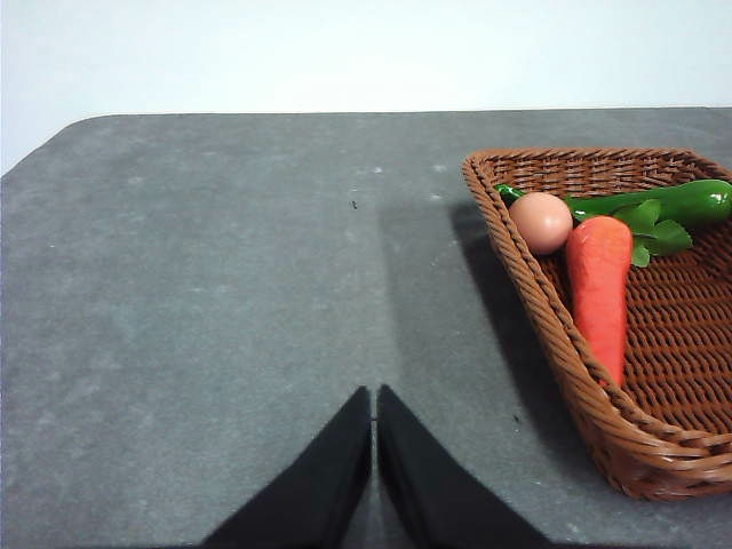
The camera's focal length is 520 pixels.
Q: How far off is the green vegetable near column 674, row 205 from the round pink-red fruit near column 540, row 221? Use millimetres. Number only.
A: 97
Q: What distance separates the spot at pixel column 580, row 392 from the spot at pixel column 432, row 292? Use millimetres. Number only.
A: 168
Q: How far off is the spot at pixel column 152, row 518 from whoever took this picture? Use millimetres. Number only.
A: 222
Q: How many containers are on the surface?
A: Just one
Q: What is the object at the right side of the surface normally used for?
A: Holding or carrying things
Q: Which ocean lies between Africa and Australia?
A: The Indian Ocean
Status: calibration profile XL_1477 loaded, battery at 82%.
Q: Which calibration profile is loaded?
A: The loaded calibration profile is XL_1477.
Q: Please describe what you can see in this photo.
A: A brown wicker basket sits at the right side of a dark grey surface, with a pale wall behind. In the basket are an orange-red carrot-shaped item with green leaves, a round pinkish object and a long green vegetable. The rest of the surface is mostly empty, and a dark gripper shows at the bottom edge.
Q: Is the orange-red carrot near column 599, row 292 set back farther from the camera than the round pink-red fruit near column 540, row 221? (yes/no)
A: no
